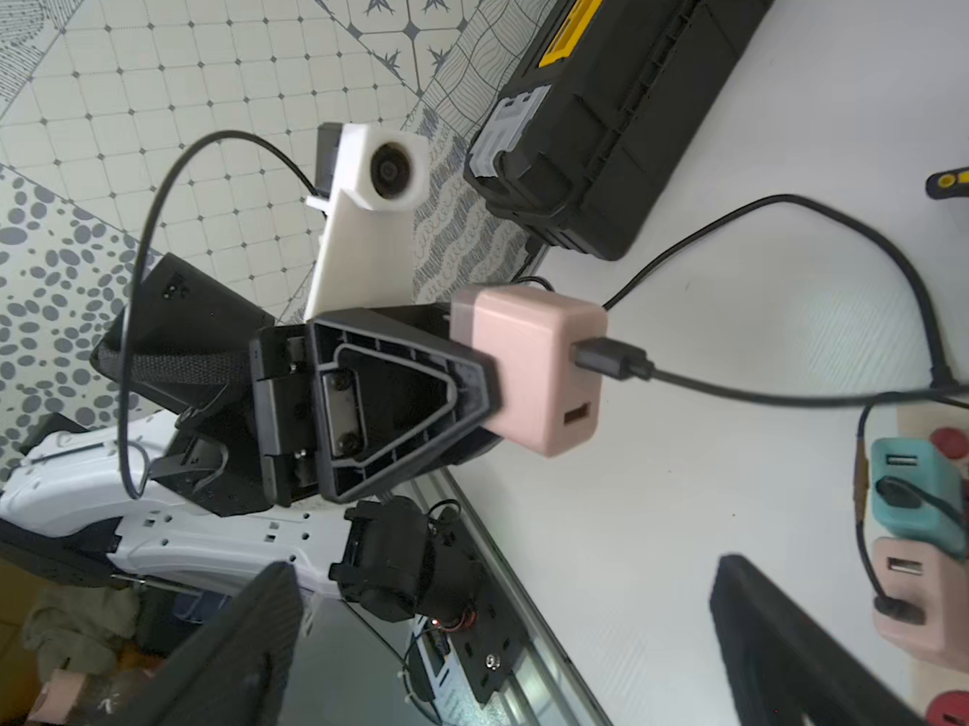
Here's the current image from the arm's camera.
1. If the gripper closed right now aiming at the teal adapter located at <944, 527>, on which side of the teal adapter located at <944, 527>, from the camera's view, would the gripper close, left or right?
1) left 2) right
1
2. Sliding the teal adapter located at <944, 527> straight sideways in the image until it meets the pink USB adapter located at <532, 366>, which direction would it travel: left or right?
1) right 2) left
2
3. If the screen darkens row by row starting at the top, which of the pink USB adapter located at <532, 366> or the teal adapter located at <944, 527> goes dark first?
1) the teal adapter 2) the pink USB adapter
2
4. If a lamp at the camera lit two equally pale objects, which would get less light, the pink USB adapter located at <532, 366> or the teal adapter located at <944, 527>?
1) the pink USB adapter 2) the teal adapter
2
